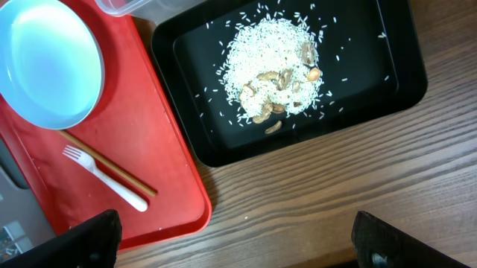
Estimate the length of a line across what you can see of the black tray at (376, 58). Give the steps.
Physical size ≈ 27.6 cm
Edge pixels: (168, 96), (413, 24)
Size in pixels = √((413 − 168)² + (96 − 24)²) = 255 px
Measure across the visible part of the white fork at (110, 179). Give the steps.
Physical size ≈ 16.3 cm
Edge pixels: (66, 147), (147, 207)
Size in pixels = √((147 − 66)² + (207 − 147)²) = 101 px
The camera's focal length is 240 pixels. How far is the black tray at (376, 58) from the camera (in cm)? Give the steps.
Distance = focal length × physical size ÷ size in pixels = 240 × 27.6 ÷ 255 = 26.0 cm
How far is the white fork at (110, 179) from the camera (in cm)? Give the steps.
Distance = focal length × physical size ÷ size in pixels = 240 × 16.3 ÷ 101 = 38.7 cm
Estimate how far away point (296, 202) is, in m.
0.34
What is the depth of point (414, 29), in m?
0.24
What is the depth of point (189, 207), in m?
0.37
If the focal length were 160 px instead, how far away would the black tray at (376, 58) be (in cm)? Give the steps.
Distance = focal length × physical size ÷ size in pixels = 160 × 27.6 ÷ 255 = 17.3 cm
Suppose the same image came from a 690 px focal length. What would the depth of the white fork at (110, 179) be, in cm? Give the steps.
Distance = focal length × physical size ÷ size in pixels = 690 × 16.3 ÷ 101 = 111.4 cm
